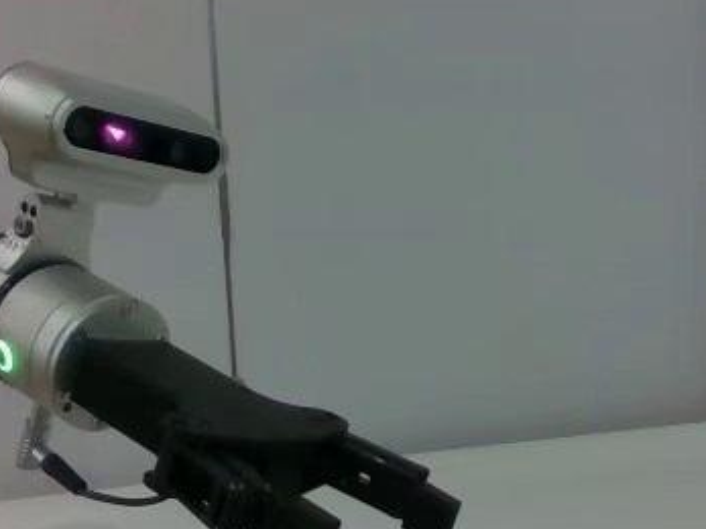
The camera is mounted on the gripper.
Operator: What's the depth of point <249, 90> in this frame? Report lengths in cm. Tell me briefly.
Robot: The depth at point <249, 90> is 82.0cm.
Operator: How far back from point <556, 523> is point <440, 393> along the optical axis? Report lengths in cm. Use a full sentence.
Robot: Behind point <556, 523>, at a greater camera distance, sits point <440, 393>, by 18.1cm.
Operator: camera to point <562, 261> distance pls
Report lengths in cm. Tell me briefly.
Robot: The range from the camera to point <562, 261> is 90.4cm.
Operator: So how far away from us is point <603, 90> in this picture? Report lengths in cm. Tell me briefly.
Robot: Point <603, 90> is at a depth of 89.0cm.
